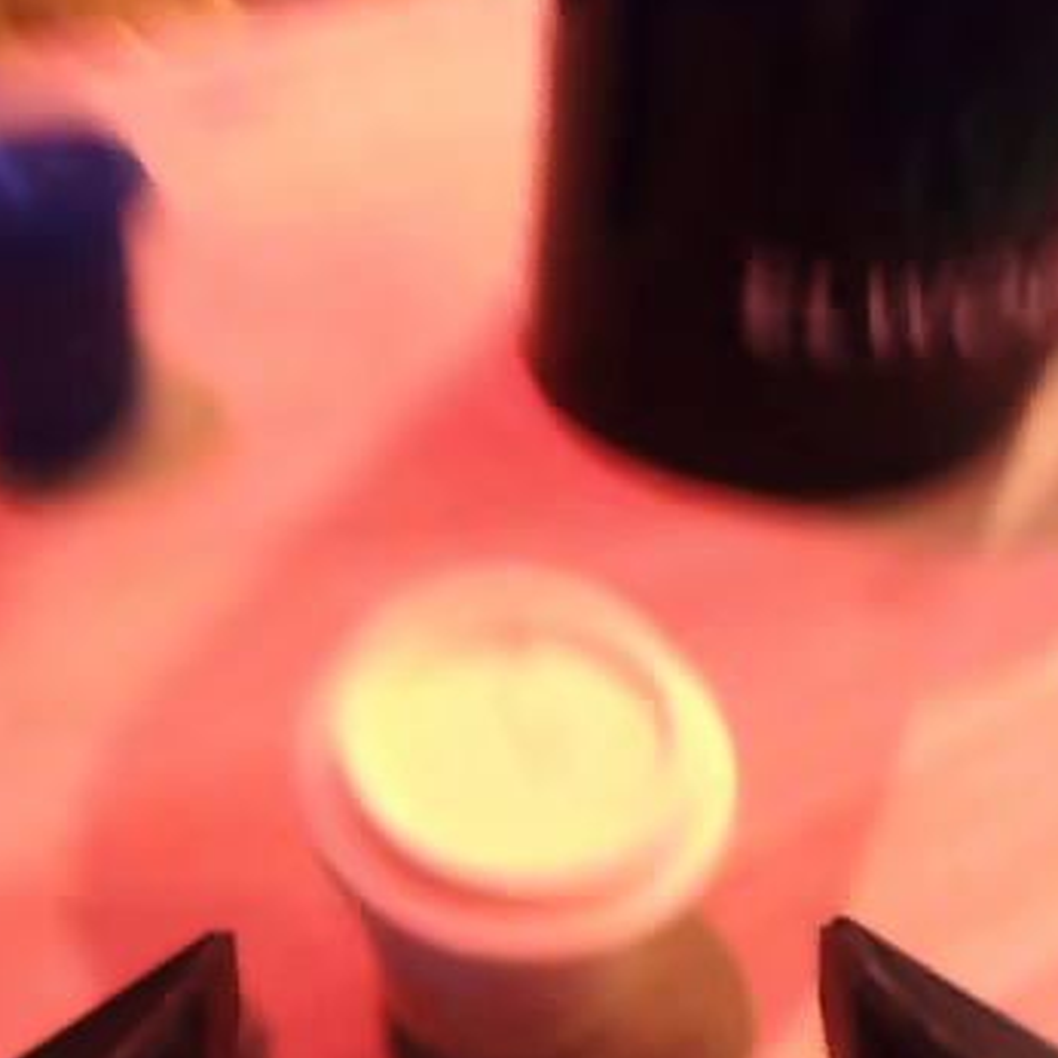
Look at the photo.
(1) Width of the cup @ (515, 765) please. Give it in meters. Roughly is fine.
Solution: Just about 0.04 m.
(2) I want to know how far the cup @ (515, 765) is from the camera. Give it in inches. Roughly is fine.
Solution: I'd estimate 4 in.
